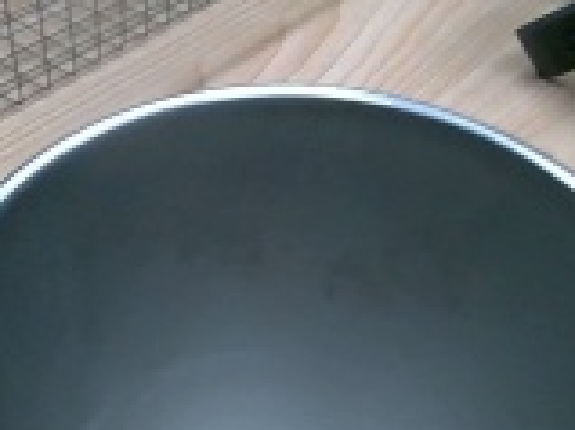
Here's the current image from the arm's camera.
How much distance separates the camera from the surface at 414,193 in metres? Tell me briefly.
Looks like 0.118m.
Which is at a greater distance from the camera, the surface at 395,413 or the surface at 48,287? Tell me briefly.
The surface at 395,413 is further away.
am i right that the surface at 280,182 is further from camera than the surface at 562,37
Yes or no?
No.
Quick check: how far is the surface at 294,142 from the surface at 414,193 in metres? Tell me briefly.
They're about 0.019m apart.
